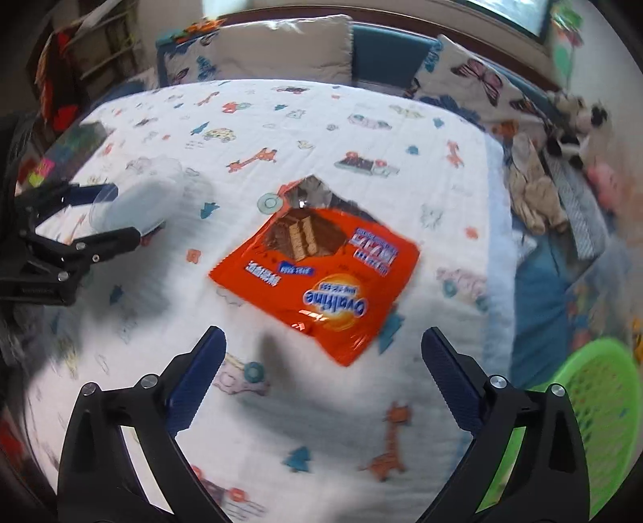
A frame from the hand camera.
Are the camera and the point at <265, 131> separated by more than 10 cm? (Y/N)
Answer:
Y.
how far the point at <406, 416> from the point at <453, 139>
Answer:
30.4 cm.
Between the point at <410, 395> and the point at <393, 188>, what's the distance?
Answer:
16.3 cm.
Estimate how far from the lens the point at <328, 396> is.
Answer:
12.6 cm.
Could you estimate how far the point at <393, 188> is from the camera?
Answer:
20.5 cm.
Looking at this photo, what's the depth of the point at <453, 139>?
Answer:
25.8 cm.
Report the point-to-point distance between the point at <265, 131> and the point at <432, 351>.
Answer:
26.4 cm.
